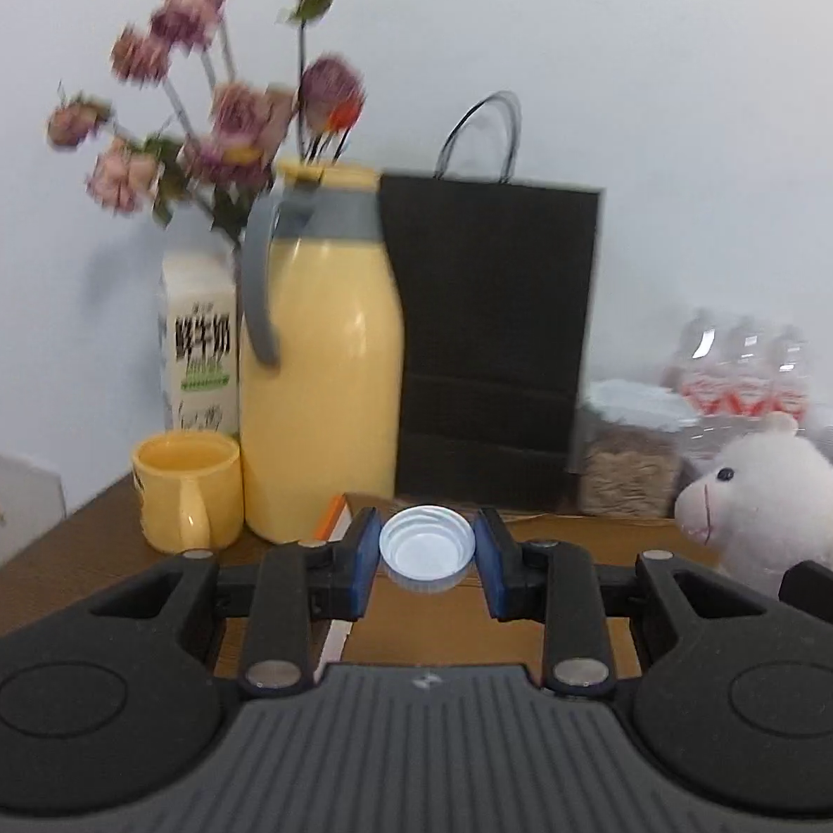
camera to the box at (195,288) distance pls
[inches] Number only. 18.7
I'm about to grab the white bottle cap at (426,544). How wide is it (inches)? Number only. 0.9
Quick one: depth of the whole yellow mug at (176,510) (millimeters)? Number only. 366
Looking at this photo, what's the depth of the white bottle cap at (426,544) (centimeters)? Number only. 12.6
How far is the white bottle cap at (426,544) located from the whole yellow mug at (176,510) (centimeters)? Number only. 31.3
